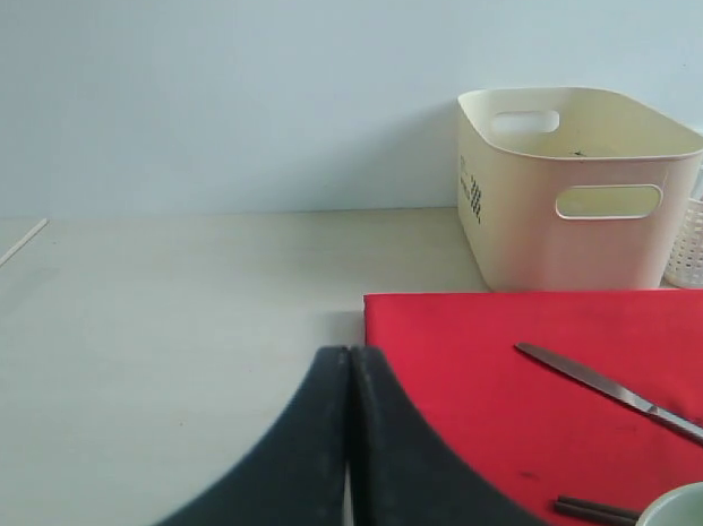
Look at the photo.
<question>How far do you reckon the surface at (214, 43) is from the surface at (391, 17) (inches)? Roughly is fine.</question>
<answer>7 in</answer>
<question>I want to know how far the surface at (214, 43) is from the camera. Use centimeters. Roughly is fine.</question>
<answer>55 cm</answer>
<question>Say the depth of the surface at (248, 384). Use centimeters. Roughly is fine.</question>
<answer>39 cm</answer>
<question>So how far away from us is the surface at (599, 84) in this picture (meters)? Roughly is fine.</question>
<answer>0.57 m</answer>
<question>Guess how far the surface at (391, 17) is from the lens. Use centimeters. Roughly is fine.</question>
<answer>54 cm</answer>
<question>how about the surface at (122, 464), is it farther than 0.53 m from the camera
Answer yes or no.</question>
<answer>no</answer>
